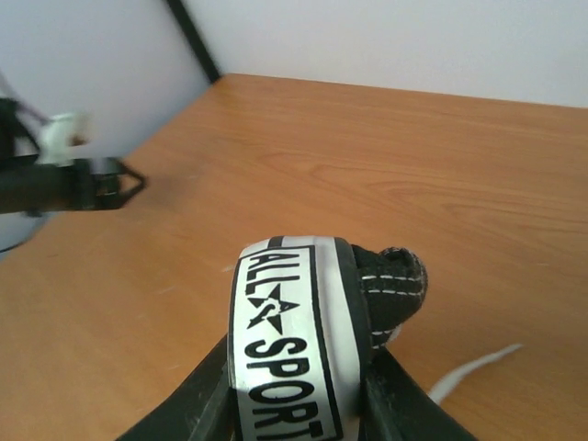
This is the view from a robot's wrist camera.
Is point (265, 371) more than 4 inches from where the picture was taken? (Y/N)
N
Is point (537, 393) more distant from the camera than 5 inches? (Y/N)
Y
Give me the depth of point (413, 344). Measure in inches. Tell me briefly.
Maybe 12.1 inches.
Distance between point (176, 268) and point (91, 336) please
Measure in inches. Answer in a sentence.
My estimate is 5.1 inches.
distance camera the shoe at (285, 312)
Measure in inches. Tell me briefly.
Depth: 2.9 inches.
How far off is point (503, 390) from whoever took this picture, in inches? Answer in a sentence.
Its depth is about 10.4 inches.
Say whether point (176, 268) is located less than 42 inches from the camera that shot this. (Y/N)
Y
How far is point (503, 390) away from the shoe at (285, 312), in inches? Answer in a sentence.
The distance is about 10.7 inches.
